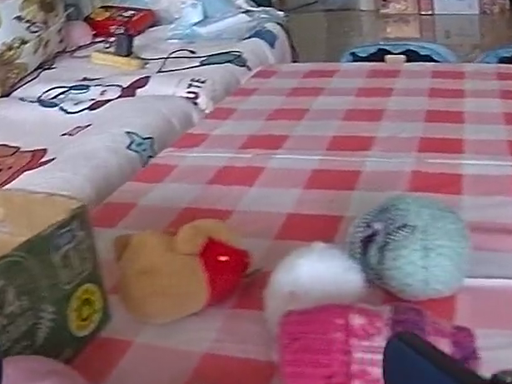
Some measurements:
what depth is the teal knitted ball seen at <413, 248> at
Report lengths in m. Around 0.406 m
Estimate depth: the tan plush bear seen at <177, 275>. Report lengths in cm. Around 41.4 cm
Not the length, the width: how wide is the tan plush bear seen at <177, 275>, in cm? Around 5.9 cm
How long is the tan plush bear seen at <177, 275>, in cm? Around 9.8 cm
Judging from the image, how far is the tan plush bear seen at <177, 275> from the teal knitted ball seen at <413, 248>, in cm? Around 16.1 cm
